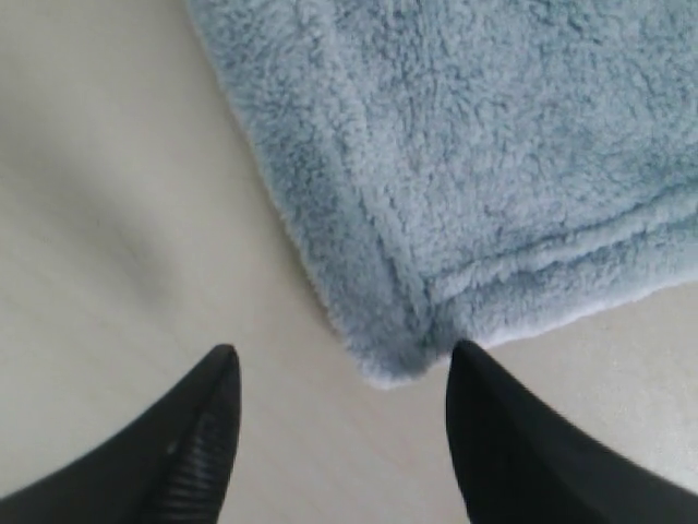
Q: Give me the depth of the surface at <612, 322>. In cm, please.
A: 12.7 centimeters
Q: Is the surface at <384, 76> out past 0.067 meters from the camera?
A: yep
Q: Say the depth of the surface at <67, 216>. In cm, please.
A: 12.4 centimeters
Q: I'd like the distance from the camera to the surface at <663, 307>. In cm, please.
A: 12.6 centimeters
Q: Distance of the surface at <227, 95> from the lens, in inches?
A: 4.4 inches
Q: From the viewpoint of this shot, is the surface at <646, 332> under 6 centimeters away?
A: nope
